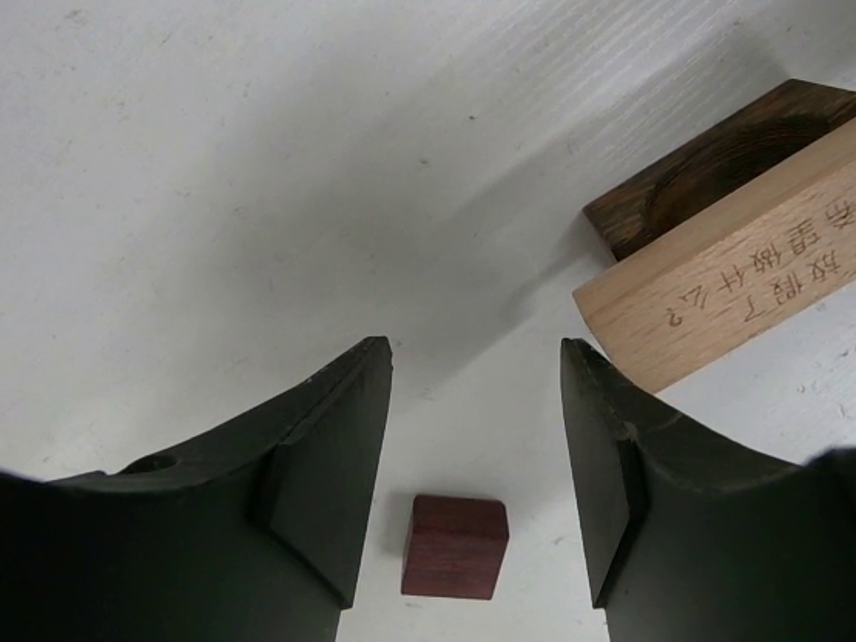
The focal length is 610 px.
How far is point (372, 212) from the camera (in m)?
0.15
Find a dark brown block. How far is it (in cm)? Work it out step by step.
Location: (457, 534)
Edge pixels: (452, 597), (460, 498)
Span in the image = √((460 - 452)² + (597 - 498)²) = 99 px
Physical span ≈ 3.1 cm
Depth = focal length × physical span / span in the image = 610 × 3.1 / 99 = 19.1 cm
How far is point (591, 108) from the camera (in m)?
0.14
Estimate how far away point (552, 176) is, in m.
0.15
